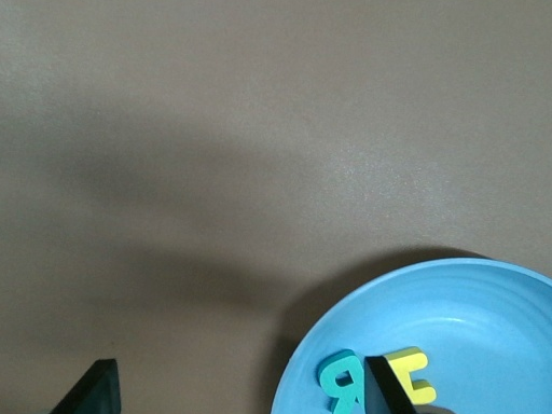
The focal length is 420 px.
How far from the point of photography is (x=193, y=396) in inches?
9.38

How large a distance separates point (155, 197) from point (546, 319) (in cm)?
22.5

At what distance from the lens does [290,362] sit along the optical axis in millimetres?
212

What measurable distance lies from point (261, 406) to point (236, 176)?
134 mm

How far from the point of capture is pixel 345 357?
22.7 cm

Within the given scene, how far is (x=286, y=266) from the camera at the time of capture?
234mm

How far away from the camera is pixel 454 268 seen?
0.22m

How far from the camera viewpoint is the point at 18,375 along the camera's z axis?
0.23 m

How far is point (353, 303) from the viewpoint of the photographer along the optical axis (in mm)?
214

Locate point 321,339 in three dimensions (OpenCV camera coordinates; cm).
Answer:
(2.4, 7.1, 22.2)

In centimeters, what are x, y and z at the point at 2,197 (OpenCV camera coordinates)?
(-15.1, -0.5, 22.6)

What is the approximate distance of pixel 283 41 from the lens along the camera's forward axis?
0.735ft

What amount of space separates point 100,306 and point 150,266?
0.04m

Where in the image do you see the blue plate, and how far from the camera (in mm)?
[526,307], 228 mm

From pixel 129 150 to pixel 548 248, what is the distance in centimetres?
24.1
